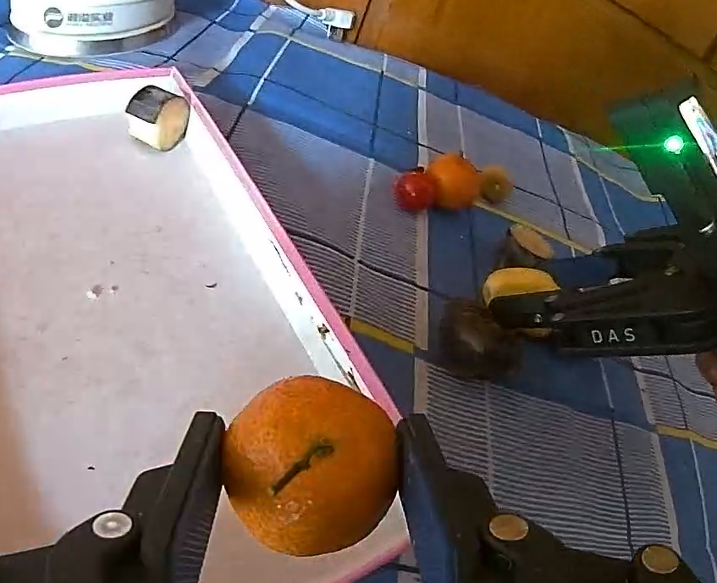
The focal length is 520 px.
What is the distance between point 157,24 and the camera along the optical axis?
1.208ft

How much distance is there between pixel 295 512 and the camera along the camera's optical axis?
0.304 ft

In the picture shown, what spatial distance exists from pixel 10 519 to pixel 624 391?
0.335m

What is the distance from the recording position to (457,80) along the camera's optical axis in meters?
0.515

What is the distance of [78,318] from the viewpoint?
7.70 inches

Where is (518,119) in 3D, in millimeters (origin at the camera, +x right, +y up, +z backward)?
(170, 178, -505)

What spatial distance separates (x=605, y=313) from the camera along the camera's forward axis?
0.202 m

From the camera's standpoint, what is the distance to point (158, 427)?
181 millimetres

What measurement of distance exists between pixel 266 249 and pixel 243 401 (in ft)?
0.241

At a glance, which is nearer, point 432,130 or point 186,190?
point 186,190

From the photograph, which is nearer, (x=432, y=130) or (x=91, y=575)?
(x=91, y=575)

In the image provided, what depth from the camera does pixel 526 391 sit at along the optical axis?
270 mm

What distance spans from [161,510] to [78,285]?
0.164 metres

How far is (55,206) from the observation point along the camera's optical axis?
0.751 ft

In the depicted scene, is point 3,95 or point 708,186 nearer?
point 708,186

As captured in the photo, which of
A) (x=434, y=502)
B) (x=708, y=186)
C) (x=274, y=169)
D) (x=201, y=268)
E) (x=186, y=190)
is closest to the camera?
(x=434, y=502)

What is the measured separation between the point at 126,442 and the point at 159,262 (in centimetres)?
9.1

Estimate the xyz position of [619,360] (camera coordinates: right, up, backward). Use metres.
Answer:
(0.178, -0.046, -0.320)

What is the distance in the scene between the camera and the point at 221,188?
0.266 m

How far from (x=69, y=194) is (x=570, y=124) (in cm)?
55.1

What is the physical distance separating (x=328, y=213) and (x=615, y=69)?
44.1cm

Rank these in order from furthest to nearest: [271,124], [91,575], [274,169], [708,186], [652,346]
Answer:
[271,124] → [274,169] → [652,346] → [708,186] → [91,575]

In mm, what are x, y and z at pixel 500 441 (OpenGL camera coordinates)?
(70, -73, -240)
